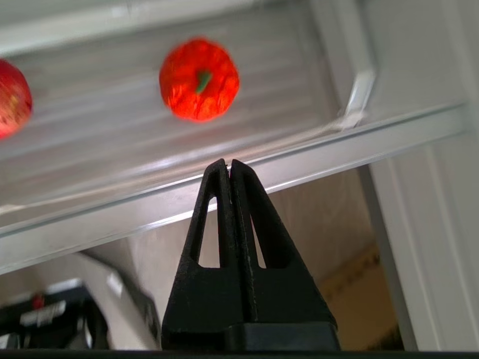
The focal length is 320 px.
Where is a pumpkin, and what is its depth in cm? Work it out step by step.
Pixel: (198, 71)
Opposite edges: (180, 44), (216, 116)
Span in the image = √((216 − 180)² + (116 − 44)²) = 80 px
Actual span ≈ 7.2 cm
Depth = focal length × actual span / span in the image = 320 × 7.2 / 80 = 28.8 cm
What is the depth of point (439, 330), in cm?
35.8
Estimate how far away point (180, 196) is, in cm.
21.1
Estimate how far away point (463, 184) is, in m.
0.263
